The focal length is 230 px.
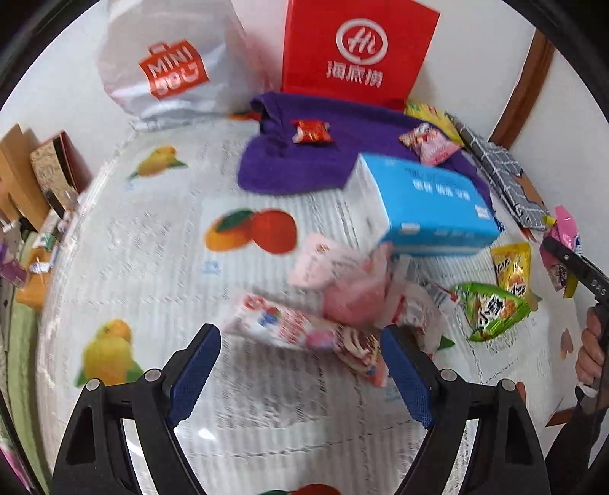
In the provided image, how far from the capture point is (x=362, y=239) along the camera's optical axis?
205 millimetres

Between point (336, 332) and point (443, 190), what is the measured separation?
16.7cm

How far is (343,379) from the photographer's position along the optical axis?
0.148m

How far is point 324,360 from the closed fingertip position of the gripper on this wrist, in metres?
0.044

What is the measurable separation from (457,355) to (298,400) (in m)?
0.146

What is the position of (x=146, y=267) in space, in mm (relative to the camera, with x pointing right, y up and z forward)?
(-136, -2, 175)

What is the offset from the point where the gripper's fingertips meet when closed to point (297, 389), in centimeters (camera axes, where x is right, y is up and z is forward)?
(-0.2, -4.9, 1.1)

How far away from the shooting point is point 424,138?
0.286 m

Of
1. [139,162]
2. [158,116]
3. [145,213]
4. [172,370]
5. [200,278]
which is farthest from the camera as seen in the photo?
[158,116]

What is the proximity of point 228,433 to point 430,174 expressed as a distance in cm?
27.9

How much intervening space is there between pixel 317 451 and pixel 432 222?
0.193m

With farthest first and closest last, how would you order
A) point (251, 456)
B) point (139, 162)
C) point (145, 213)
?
point (139, 162)
point (145, 213)
point (251, 456)

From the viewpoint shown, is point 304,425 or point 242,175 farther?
point 242,175

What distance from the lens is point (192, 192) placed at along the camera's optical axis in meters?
0.223

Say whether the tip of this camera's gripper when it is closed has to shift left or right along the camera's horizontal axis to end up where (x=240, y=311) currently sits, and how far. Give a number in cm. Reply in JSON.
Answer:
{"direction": "left", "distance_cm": 3.7}

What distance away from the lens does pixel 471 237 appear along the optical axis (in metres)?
0.183

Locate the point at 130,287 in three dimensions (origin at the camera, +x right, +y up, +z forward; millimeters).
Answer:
(-147, -20, 163)

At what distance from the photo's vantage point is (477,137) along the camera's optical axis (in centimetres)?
35.3

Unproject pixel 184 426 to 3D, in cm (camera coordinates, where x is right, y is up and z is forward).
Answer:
(-7.9, -11.1, 11.8)

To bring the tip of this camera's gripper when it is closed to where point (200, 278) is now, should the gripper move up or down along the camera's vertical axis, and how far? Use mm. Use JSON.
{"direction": "up", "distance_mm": 23}

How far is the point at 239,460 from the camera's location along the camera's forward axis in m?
0.112

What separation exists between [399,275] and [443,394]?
13.0 cm

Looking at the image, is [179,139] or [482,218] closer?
[482,218]

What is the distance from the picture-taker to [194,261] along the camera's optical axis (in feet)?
0.605

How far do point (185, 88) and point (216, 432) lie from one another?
403 millimetres

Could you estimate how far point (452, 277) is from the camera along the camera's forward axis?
0.211 meters

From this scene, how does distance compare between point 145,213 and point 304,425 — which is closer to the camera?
point 304,425
